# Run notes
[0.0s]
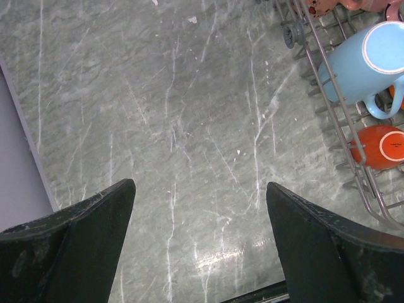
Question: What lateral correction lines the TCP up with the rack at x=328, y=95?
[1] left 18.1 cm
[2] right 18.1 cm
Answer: [2] right 18.1 cm

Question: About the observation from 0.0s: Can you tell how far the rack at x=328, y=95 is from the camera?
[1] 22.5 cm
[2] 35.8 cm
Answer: [2] 35.8 cm

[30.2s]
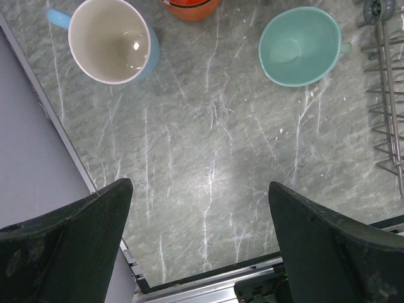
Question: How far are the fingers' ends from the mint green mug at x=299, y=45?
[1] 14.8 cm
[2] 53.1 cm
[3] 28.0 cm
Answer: [3] 28.0 cm

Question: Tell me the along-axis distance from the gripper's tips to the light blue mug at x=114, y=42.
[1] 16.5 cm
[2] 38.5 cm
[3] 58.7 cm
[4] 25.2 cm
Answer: [4] 25.2 cm

